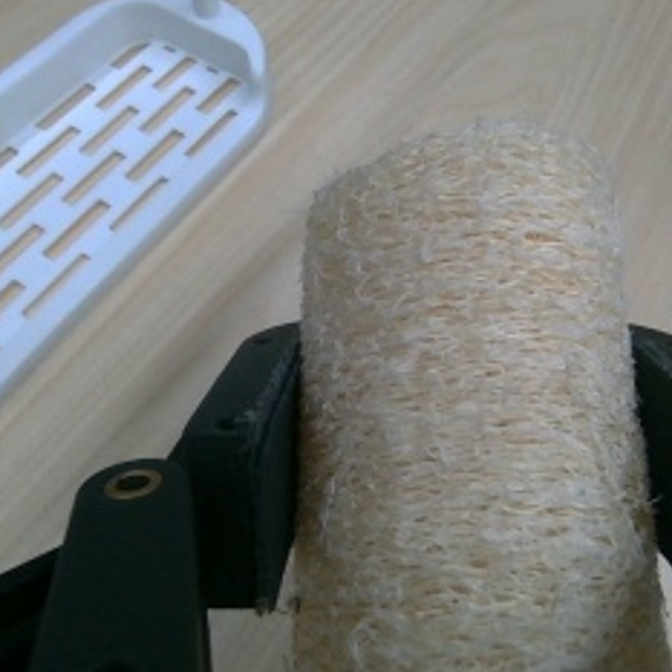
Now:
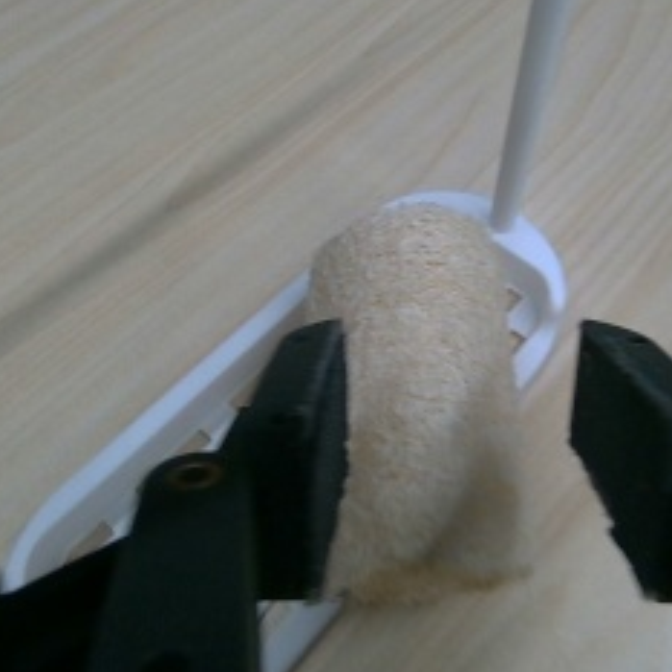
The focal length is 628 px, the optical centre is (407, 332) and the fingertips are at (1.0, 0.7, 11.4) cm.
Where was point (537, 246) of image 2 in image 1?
[241, 26]
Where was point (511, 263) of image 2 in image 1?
[218, 44]
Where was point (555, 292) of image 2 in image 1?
[254, 60]
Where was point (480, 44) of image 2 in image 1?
out of view
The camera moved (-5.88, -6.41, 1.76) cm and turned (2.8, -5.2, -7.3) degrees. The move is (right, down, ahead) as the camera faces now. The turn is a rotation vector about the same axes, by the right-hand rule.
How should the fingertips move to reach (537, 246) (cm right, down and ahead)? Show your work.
In image 1: (241, 26)
Lens distortion: small
With the camera's turn undone = (241, 26) rotated by (-2.8, 5.2, 7.3) degrees = (340, 54)
Disparity in x = 340 - 537 = -197 px
Pixels from centre = 340 - 407 = -67 px
Depth = (focal length * move right - pixels from centre * move ahead) / disparity = (628 * (-5.88) - (-67) * 1.76) / (-197) = (-3692.64 - (-117.92)) / (-197) = -3574.72 / (-197) = 18.1 cm
Right of the camera = (x - centre x) * depth / focal length = (537 - 407) * 18.1 / 628 = 3.7 cm
Down from the camera = (y - centre y) * depth / focal length = (246 - 332) * 18.1 / 628 = -2.5 cm
Offset = (right, down, depth) - fingertips = (3.7, -2.5, 18.1) - (1.0, 0.7, 11.4) = (2.7, -3.2, 6.7) cm
Between the fingers? no
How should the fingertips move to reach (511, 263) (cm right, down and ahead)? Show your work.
In image 1: (218, 44)
Lens distortion: small
With the camera's turn undone = (218, 44) rotated by (-2.8, 5.2, 7.3) degrees = (316, 68)
Disparity in x = 316 - 511 = -195 px
Pixels from centre = 316 - 407 = -91 px
Depth = (focal length * move right - pixels from centre * move ahead) / disparity = (628 * (-5.88) - (-91) * 1.76) / (-195) = (-3692.64 - (-160.16)) / (-195) = -3532.48 / (-195) = 18.1 cm
Right of the camera = (x - centre x) * depth / focal length = (511 - 407) * 18.1 / 628 = 3.0 cm
Down from the camera = (y - centre y) * depth / focal length = (263 - 332) * 18.1 / 628 = -2.0 cm
Offset = (right, down, depth) - fingertips = (3.0, -2.0, 18.1) - (1.0, 0.7, 11.4) = (2.0, -2.7, 6.7) cm
Between the fingers? no
